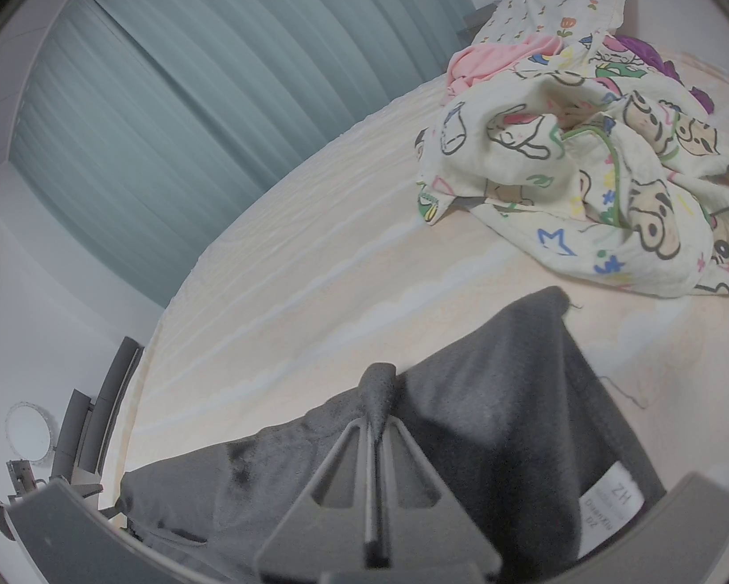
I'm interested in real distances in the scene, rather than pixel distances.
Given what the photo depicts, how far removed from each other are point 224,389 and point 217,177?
5.040 feet

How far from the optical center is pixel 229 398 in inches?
6.94

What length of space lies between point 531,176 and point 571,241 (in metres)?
0.039

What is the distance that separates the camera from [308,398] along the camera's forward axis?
0.424 ft

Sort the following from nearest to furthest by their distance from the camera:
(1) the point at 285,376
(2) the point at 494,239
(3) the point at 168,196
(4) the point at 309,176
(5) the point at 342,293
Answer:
(2) the point at 494,239 < (1) the point at 285,376 < (5) the point at 342,293 < (4) the point at 309,176 < (3) the point at 168,196

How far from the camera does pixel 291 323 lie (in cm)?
19.0

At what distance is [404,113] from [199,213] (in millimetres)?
1534

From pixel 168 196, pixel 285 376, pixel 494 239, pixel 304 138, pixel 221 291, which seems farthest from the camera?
pixel 168 196

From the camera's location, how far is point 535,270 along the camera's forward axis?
3.88 inches

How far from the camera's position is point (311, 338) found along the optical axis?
16.4 centimetres

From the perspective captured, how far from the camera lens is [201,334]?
0.318 m

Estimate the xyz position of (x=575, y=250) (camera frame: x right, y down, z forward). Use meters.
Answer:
(0.100, -0.021, 0.084)

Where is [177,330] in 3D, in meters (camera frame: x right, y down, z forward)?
(-0.445, 0.086, 0.450)

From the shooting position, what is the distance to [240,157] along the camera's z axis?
45.65 inches

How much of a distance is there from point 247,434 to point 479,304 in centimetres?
17.2

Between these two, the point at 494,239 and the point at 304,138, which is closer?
the point at 494,239

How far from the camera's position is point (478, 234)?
13.5cm

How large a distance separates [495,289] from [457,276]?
0.080 feet

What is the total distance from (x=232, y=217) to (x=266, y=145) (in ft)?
1.819

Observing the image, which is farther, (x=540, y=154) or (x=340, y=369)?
(x=340, y=369)

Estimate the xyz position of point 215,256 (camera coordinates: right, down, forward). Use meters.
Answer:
(-0.512, -0.124, 0.703)

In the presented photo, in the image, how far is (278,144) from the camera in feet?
3.737

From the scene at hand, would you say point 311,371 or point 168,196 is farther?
point 168,196
